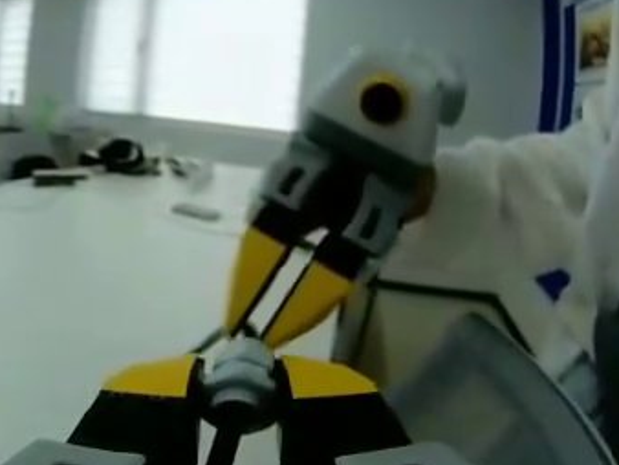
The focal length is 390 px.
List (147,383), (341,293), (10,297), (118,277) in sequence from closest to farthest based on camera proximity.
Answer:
1. (147,383)
2. (341,293)
3. (10,297)
4. (118,277)

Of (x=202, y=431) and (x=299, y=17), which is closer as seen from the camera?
(x=202, y=431)

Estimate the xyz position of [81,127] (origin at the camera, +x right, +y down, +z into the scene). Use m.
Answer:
(-1.678, -0.761, 2.430)

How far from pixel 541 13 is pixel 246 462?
287.8 centimetres

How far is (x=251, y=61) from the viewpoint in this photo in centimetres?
231.0

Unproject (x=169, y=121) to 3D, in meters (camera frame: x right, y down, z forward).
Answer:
(-0.960, -0.763, 2.468)

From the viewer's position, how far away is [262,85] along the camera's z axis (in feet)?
7.737

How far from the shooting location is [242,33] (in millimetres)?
2257

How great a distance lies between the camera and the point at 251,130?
2.455 meters

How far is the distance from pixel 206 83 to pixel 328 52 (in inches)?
33.33

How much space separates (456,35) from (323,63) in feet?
2.989

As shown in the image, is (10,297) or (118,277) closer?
(10,297)

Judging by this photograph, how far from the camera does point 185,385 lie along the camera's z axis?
0.087m

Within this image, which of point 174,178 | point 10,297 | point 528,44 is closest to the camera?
point 10,297

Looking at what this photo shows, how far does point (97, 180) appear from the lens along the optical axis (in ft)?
4.474

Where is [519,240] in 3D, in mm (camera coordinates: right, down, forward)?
(183, 12, 302)

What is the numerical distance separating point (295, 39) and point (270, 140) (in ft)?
2.248

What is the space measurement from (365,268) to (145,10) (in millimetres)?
2823

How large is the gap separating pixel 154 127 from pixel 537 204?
8.663 ft

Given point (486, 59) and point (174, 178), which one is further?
point (486, 59)

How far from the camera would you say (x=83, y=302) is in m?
0.569

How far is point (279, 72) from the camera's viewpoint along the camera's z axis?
7.624ft

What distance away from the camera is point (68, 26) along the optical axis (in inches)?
89.13
